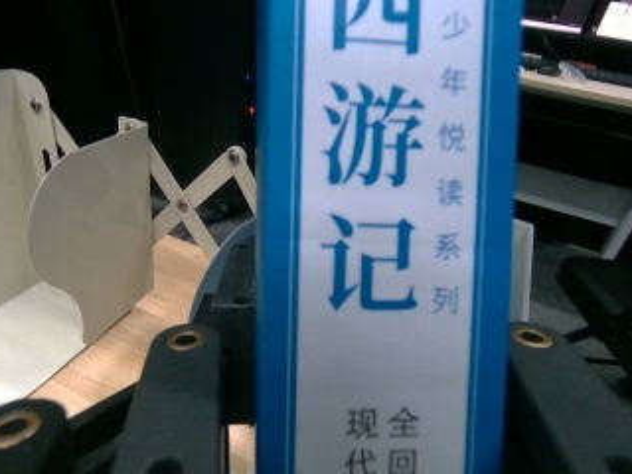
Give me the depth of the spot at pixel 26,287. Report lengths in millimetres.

Approximately 334 millimeters.

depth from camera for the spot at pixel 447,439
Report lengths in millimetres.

Approximately 62 millimeters.

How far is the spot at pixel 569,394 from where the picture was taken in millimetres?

Approximately 65 millimeters.

